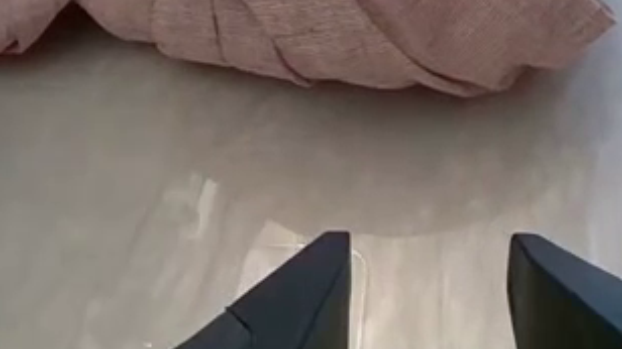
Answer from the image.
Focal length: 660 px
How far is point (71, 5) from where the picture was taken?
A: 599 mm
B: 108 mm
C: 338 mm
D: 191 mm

C: 338 mm

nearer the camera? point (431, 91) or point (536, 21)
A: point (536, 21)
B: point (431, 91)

A: point (536, 21)

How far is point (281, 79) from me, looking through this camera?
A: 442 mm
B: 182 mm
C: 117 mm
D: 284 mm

D: 284 mm

